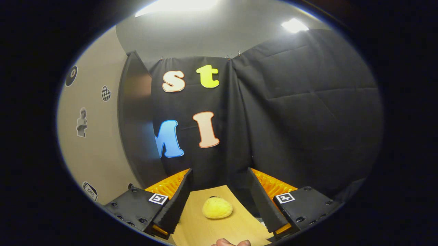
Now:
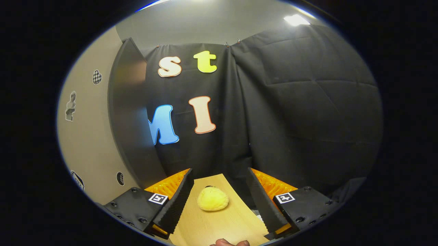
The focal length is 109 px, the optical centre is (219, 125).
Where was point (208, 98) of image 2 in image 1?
[211, 113]
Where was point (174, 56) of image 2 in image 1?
[177, 70]
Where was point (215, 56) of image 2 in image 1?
[217, 71]
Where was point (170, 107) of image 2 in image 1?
[175, 122]
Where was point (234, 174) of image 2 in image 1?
[238, 185]
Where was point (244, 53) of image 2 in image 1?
[245, 67]
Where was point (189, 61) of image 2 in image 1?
[192, 75]
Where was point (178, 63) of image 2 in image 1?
[182, 77]
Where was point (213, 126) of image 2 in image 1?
[217, 141]
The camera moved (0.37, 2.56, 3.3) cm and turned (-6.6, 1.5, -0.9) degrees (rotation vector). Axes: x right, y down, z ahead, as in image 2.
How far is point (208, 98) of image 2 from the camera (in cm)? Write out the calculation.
In image 1: (211, 113)
Lens distortion: too large to triangulate
Estimated depth ≈ 83.0 cm
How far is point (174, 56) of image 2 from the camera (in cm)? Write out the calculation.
In image 1: (177, 70)
Lens distortion: too large to triangulate
Estimated depth ≈ 70.9 cm
